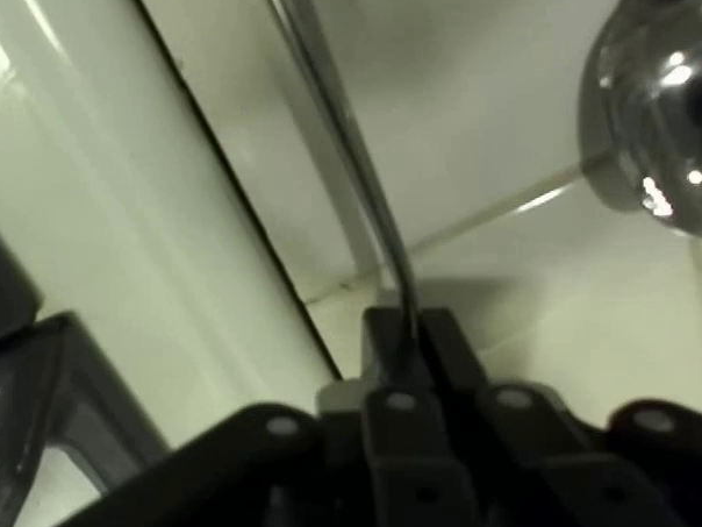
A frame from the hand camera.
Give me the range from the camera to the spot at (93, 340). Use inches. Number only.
6.9
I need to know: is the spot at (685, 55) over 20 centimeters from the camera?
no
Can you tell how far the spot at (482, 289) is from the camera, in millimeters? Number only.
187
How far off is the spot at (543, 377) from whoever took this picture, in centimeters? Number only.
20.4
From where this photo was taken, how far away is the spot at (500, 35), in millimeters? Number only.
159
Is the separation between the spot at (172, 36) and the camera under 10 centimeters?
no
